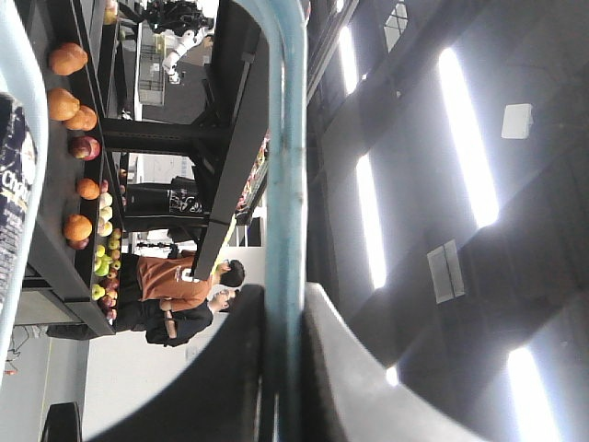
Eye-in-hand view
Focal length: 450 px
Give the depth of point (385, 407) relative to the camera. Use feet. 0.2 ft
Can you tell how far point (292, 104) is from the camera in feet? 0.3 ft
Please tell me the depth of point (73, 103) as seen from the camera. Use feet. 4.2 ft
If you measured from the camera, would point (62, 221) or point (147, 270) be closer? point (62, 221)
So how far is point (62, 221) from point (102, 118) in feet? 2.1 ft
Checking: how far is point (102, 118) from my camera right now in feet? 6.6 ft
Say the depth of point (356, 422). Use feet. 0.2 ft
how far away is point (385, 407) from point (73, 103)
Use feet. 4.6 ft
